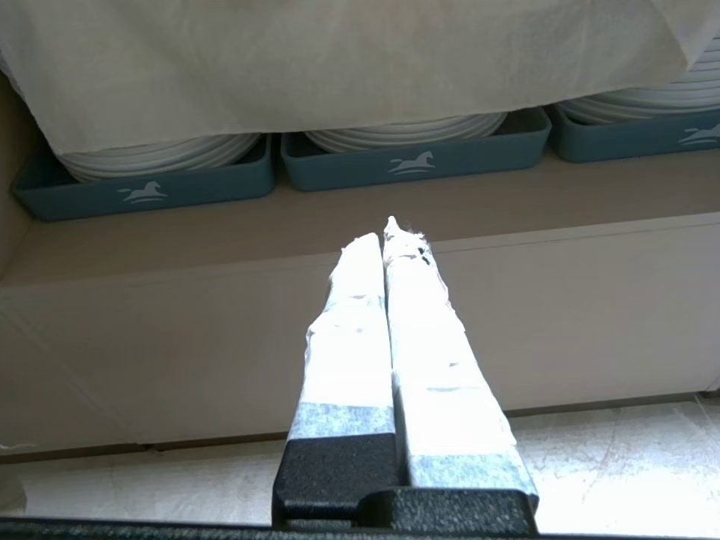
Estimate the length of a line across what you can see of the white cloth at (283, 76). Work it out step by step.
True span: about 53.4 cm
Edges: (14, 76), (676, 76)
Span in pixels = 676 - 14 = 662 px
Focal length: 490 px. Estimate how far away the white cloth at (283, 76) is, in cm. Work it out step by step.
Distance = focal length * true span / span in pixels = 490 * 53.4 / 662 = 39.5 cm
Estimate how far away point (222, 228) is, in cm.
45.8
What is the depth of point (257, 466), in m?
0.715
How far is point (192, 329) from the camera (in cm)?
49.6
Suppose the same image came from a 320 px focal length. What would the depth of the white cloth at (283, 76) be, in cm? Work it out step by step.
Distance = focal length * true span / span in pixels = 320 * 53.4 / 662 = 25.8 cm
